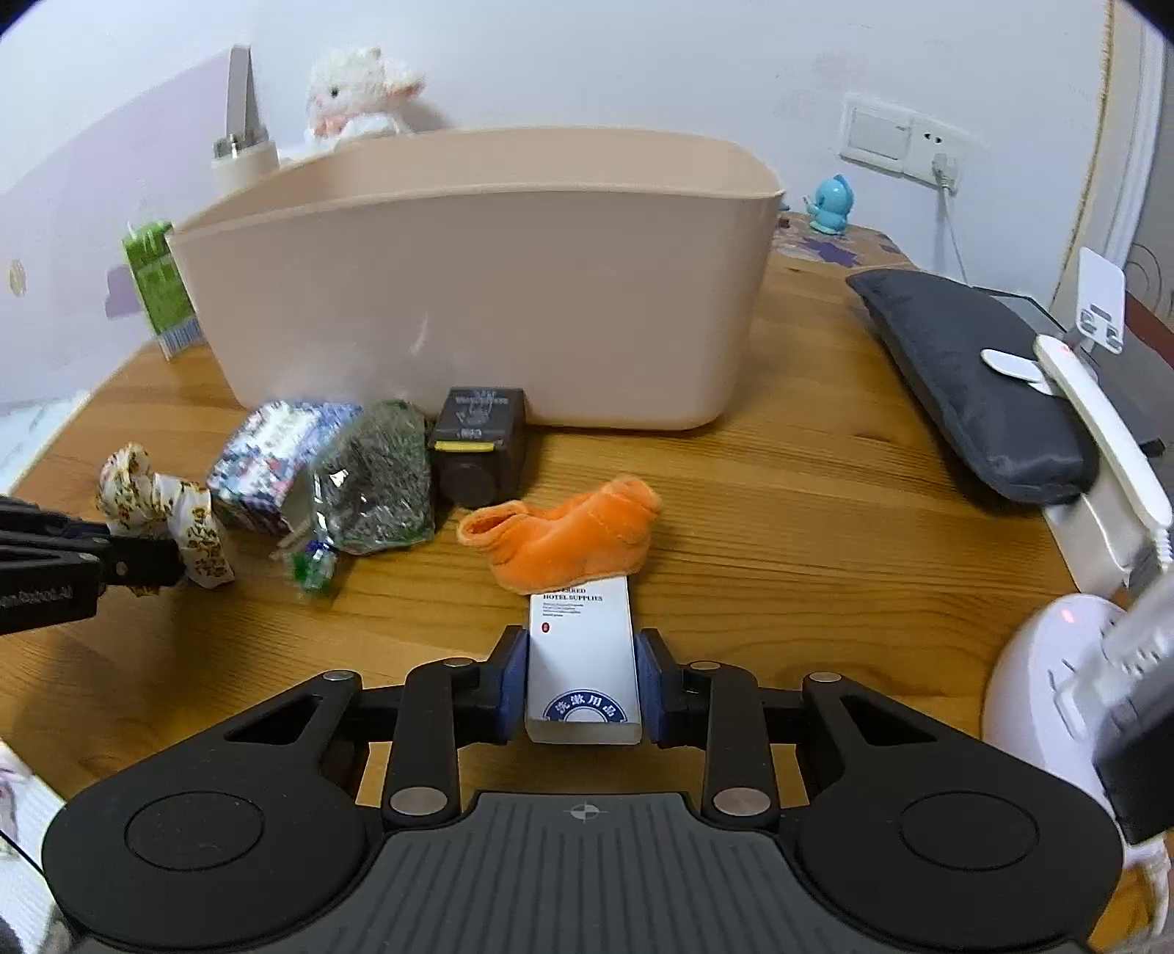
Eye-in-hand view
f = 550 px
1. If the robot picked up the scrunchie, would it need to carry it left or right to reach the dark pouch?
Right.
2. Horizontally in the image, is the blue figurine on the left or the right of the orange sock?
Right.
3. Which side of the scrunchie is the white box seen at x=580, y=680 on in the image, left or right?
Right.
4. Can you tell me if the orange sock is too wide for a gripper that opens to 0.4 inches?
Yes.
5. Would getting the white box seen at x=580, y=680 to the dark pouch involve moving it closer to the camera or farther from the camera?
Farther.
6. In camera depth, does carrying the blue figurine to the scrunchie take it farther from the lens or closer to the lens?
Closer.
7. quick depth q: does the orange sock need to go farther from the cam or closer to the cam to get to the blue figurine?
Farther.
